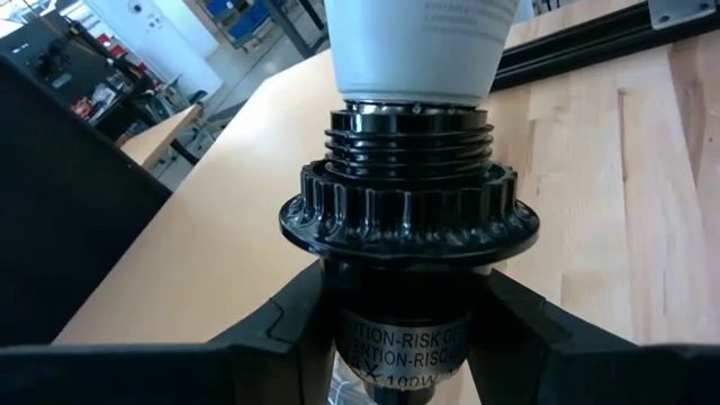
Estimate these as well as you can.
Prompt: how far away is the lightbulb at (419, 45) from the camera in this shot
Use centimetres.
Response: 6.4 centimetres

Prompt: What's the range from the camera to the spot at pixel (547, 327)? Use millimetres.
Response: 63 millimetres

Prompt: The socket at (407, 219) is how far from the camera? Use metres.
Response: 0.066 metres

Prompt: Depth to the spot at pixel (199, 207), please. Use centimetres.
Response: 86.1 centimetres

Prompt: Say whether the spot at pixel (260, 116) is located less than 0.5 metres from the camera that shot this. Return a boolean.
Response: false

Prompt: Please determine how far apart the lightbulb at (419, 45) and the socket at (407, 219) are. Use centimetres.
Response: 3.1 centimetres

